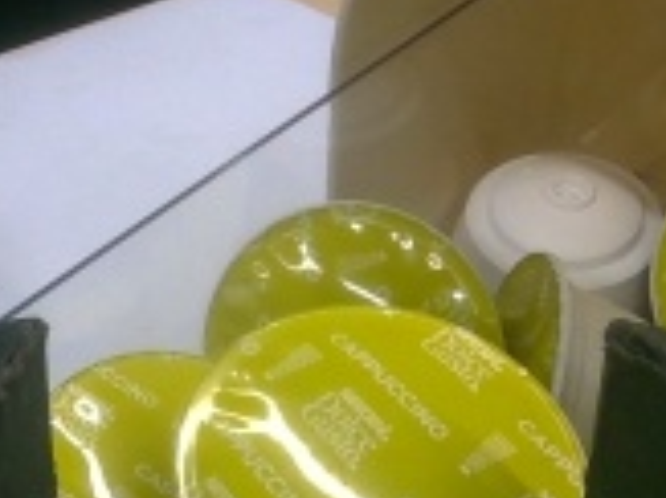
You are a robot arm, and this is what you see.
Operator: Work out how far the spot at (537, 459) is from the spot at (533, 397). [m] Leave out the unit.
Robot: 0.021
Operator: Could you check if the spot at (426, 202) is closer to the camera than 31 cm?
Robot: yes
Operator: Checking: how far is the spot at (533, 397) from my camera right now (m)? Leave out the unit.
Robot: 0.122
